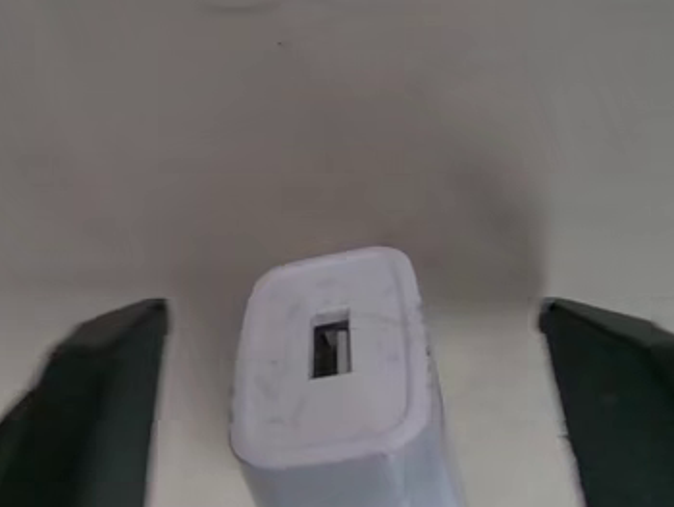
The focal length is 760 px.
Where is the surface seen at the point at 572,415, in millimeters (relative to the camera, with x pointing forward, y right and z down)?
(99, 30, 21)

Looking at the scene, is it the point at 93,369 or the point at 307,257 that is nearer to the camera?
the point at 93,369

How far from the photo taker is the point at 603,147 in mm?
94

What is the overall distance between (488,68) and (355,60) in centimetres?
1.5

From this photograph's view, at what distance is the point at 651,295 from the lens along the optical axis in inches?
4.16

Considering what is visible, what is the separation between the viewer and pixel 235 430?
8.4cm

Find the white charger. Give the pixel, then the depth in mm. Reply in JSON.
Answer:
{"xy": [328, 384], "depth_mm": 86}

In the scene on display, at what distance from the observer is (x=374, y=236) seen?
0.100 metres

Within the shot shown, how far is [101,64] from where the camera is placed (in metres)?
0.087

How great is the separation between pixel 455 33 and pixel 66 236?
0.183 feet

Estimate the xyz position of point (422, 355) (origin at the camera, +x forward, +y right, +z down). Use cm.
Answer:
(8.8, 1.0, 1.2)

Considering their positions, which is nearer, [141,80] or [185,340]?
[141,80]

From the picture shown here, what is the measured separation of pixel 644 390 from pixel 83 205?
70 mm

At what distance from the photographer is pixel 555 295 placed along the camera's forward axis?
0.346 feet

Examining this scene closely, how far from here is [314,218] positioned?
9.9 cm

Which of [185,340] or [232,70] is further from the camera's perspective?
[185,340]

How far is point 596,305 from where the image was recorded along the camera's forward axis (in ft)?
0.349

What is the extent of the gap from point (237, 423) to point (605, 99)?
0.056m
